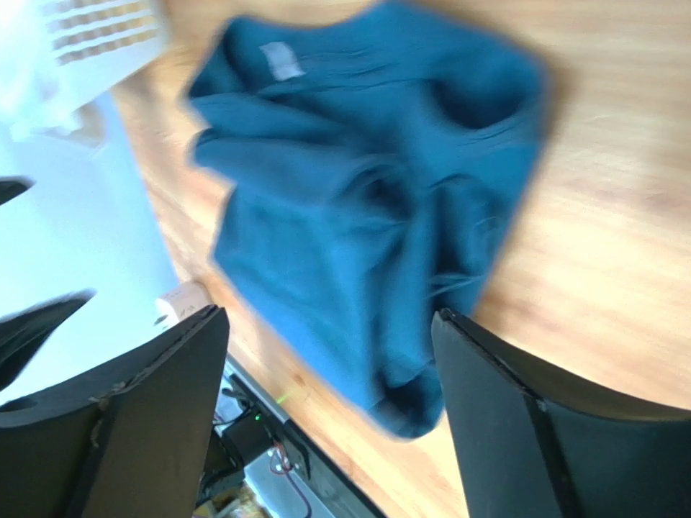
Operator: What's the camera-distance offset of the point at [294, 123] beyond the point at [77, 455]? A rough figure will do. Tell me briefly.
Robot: Depth-wise, the point at [294, 123] exceeds the point at [77, 455] by 203 mm.
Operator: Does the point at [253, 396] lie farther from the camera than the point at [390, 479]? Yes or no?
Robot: yes
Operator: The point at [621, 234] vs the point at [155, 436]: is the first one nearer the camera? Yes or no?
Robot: no
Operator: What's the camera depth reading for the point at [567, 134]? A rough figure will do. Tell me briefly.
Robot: The range from the camera to the point at [567, 134] is 174 mm.
